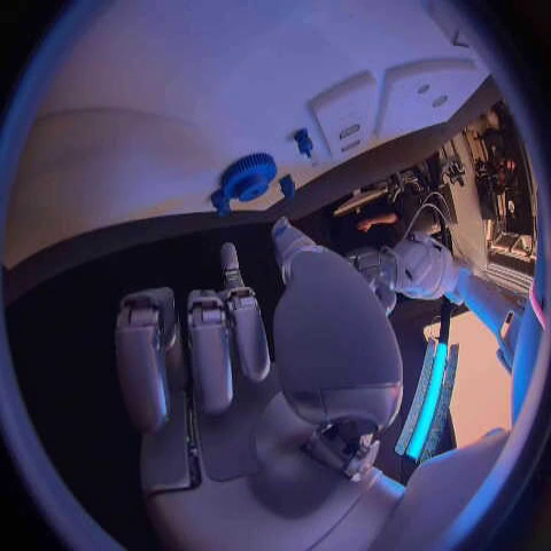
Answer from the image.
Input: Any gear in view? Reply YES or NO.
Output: YES
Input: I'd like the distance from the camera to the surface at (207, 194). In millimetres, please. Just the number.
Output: 155
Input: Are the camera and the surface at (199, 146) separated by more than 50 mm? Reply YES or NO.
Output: YES
